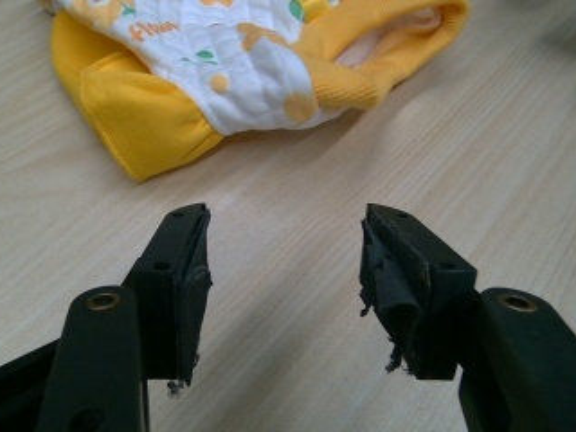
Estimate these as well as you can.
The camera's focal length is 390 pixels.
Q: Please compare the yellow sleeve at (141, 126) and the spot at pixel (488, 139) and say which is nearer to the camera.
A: the yellow sleeve at (141, 126)
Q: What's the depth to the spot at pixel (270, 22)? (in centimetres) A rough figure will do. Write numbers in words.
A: eighteen centimetres
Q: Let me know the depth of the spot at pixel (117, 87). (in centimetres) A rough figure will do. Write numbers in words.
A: fourteen centimetres
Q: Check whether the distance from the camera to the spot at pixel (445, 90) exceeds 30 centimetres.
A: no
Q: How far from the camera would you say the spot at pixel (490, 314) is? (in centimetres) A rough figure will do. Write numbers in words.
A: seven centimetres
